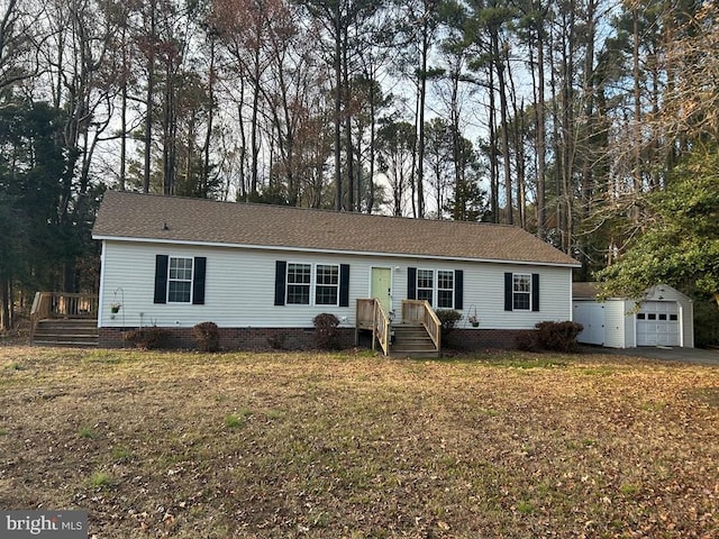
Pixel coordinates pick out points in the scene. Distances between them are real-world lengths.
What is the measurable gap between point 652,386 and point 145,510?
30.8 ft

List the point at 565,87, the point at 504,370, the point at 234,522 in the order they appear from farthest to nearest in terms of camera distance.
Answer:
the point at 565,87, the point at 504,370, the point at 234,522

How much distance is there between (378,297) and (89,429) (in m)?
10.1

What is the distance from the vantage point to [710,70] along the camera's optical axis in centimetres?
649

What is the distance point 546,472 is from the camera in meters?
4.81

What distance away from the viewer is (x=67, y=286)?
65.6 feet

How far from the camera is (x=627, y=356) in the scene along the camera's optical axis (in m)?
14.7

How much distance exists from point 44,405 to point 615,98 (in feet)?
65.1

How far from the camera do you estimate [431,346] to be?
13297 mm

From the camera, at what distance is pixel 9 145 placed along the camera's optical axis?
19.1 meters

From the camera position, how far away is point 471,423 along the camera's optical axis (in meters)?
6.34

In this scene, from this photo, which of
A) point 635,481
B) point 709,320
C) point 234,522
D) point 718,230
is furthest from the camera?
point 709,320

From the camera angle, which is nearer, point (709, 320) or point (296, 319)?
point (296, 319)

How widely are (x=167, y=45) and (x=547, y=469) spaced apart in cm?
2402

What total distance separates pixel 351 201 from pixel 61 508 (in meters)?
20.8

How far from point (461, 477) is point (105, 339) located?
439 inches

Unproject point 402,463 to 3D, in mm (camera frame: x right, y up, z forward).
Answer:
(458, -2054, 4918)

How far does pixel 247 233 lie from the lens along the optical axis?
14.2m

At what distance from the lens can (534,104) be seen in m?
24.7

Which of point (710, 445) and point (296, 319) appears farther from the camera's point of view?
point (296, 319)

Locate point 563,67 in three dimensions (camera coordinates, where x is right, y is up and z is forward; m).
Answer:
(9.89, 9.79, 22.52)

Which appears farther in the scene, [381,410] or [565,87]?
[565,87]

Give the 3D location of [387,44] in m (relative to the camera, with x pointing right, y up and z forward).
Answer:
(1.46, 11.94, 24.59)
